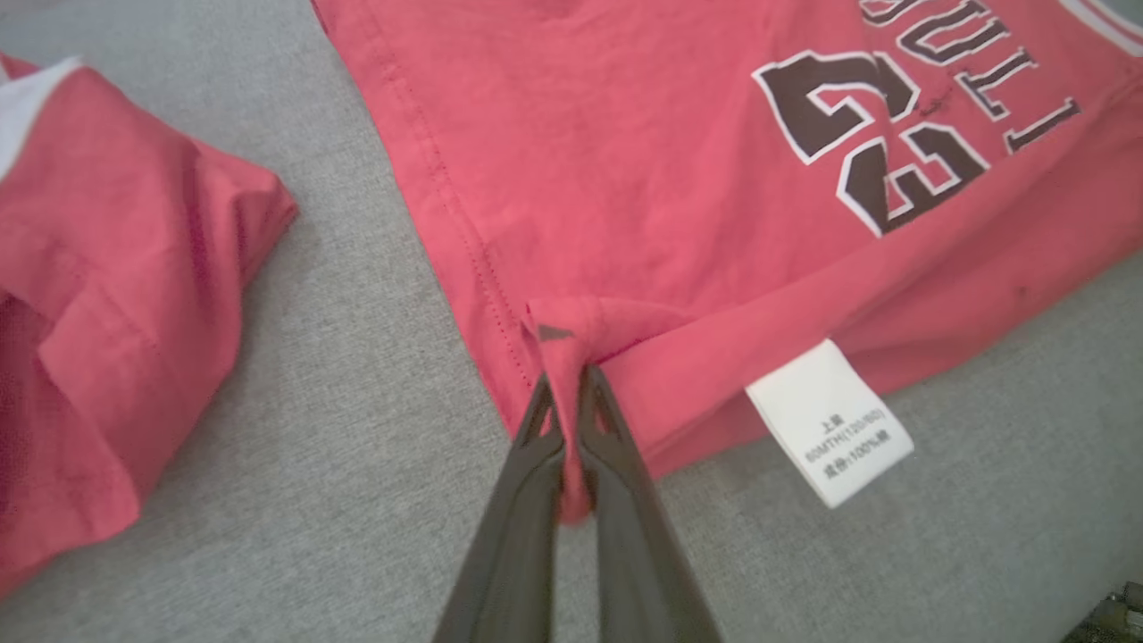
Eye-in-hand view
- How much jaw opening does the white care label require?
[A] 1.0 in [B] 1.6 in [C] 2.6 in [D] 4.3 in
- [A] 1.0 in
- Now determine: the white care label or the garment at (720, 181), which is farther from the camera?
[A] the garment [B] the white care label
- [A] the garment
